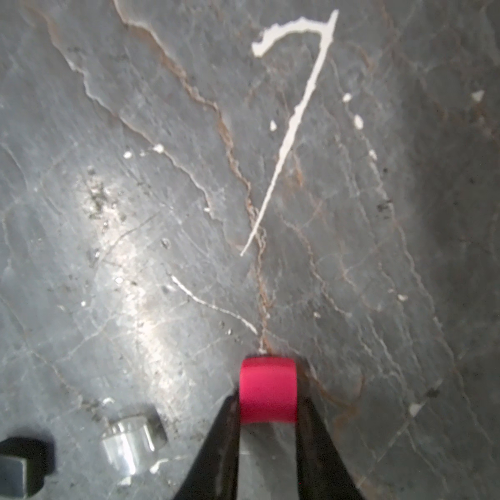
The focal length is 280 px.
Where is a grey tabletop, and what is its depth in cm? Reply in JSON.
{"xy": [60, 217], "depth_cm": 8.9}
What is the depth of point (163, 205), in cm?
8.7
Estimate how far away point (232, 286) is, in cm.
9.0
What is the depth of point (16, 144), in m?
0.086
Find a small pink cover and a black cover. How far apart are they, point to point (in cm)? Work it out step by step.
Small pink cover: at (266, 390), depth ≈ 8.8 cm
Black cover: at (16, 469), depth ≈ 9.5 cm
Offset in the image plane ≈ 8.9 cm
Depth offset = 9.5 - 8.8 = 0.7 cm
Total distance = sqrt(offset in the image plane^2 + depth offset^2) = sqrt(8.9^2 + 0.7^2) = 8.9 cm
